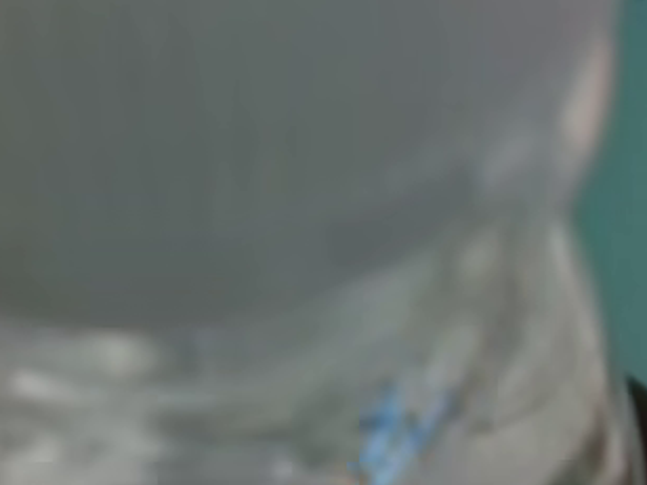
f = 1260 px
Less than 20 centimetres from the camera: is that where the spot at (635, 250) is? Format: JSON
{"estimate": false}
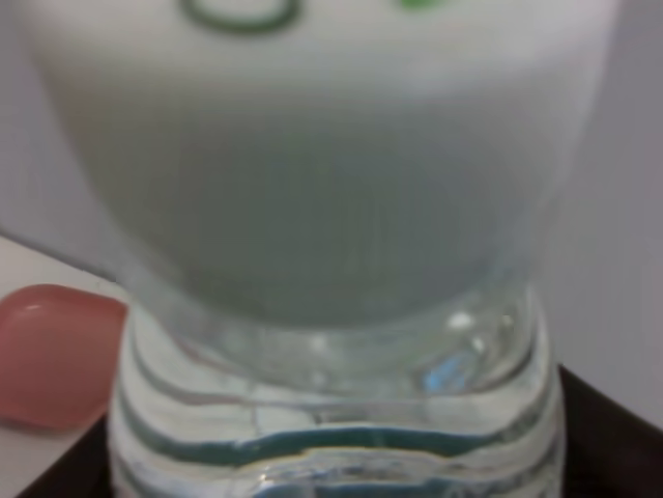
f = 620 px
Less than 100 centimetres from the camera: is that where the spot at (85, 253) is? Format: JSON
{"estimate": true}
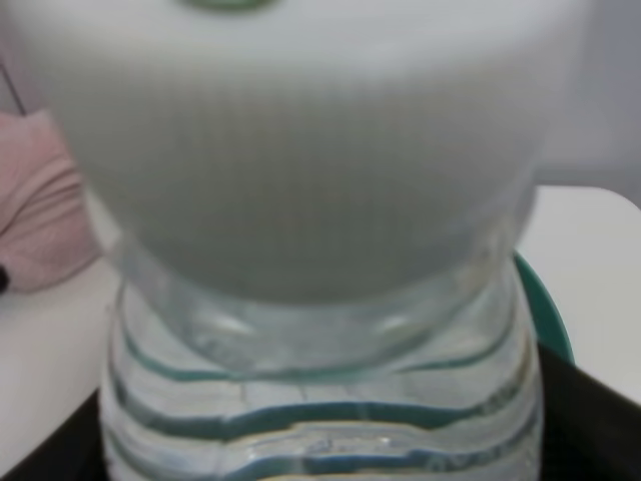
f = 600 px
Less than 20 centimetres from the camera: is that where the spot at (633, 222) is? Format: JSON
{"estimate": false}
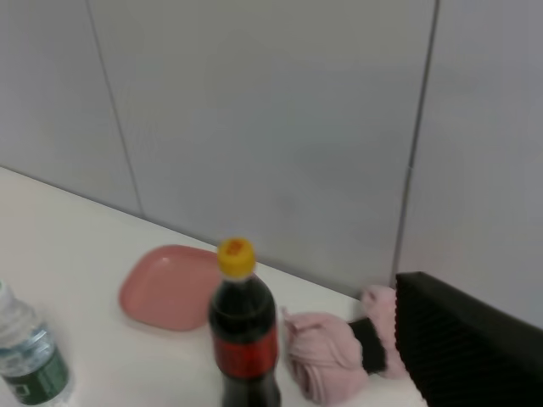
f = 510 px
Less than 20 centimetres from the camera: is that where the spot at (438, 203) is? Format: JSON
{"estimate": false}
